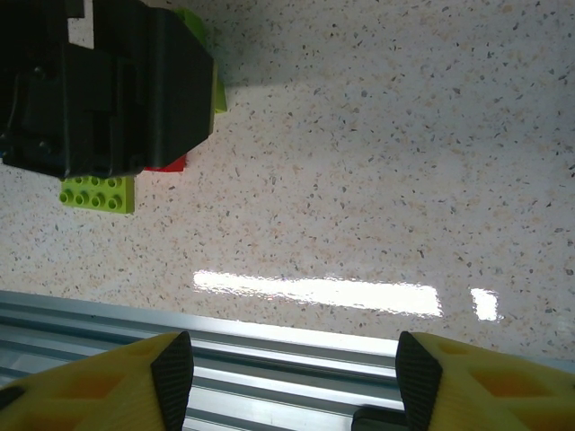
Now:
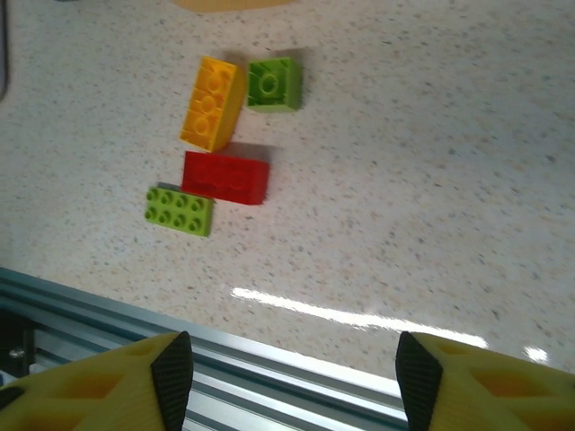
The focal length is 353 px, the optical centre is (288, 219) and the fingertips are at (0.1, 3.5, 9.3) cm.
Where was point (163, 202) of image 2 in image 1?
[78, 182]
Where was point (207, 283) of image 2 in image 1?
[139, 262]
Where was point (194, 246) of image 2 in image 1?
[119, 225]
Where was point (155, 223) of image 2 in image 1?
[74, 205]
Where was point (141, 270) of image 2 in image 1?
[67, 259]
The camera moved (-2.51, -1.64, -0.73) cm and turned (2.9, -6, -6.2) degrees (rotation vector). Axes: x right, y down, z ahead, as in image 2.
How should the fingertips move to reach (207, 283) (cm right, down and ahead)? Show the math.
Same point in image 1: (139, 262)
Lens distortion: small
Without the rotation = (139, 262) rotated by (-2.9, 6, 6.2) degrees = (175, 264)
Shift in x = 175 - 207 = -32 px
Pixels from centre = 175 - 288 = -113 px
Depth = (focal length * move right - pixels from centre * move ahead) / shift = (353 * (-2.51) - (-113) * (-0.73)) / (-32) = (-886.03 - 82.49) / (-32) = -968.52 / (-32) = 30.3 cm
Right of the camera = (x - centre x) * depth / focal length = (207 - 288) * 30.3 / 353 = -7.0 cm
Down from the camera = (y - centre y) * depth / focal length = (283 - 219) * 30.3 / 353 = 5.5 cm
Offset = (right, down, depth) - fingertips = (-7.0, 5.5, 30.3) - (0.1, 3.5, 9.3) = (-7.1, 2.0, 21.0) cm
If I closed now, would that point be between the fingertips? no
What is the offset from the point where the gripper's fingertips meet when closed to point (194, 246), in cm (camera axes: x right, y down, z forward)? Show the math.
Same point in image 1: (119, 225)
Lens distortion: small
Without the rotation = (119, 225) rotated by (-2.9, 6, 6.2) degrees = (162, 227)
Shift in x = 162 - 194 = -32 px
Pixels from centre = 162 - 288 = -126 px
Depth = (focal length * move right - pixels from centre * move ahead) / shift = (353 * (-2.51) - (-126) * (-0.73)) / (-32) = (-886.03 - 91.98) / (-32) = -978.01 / (-32) = 30.6 cm
Right of the camera = (x - centre x) * depth / focal length = (194 - 288) * 30.6 / 353 = -8.1 cm
Down from the camera = (y - centre y) * depth / focal length = (246 - 219) * 30.6 / 353 = 2.3 cm
Offset = (right, down, depth) - fingertips = (-8.1, 2.3, 30.6) - (0.1, 3.5, 9.3) = (-8.2, -1.2, 21.3) cm
If I closed now, would that point be between the fingertips? no
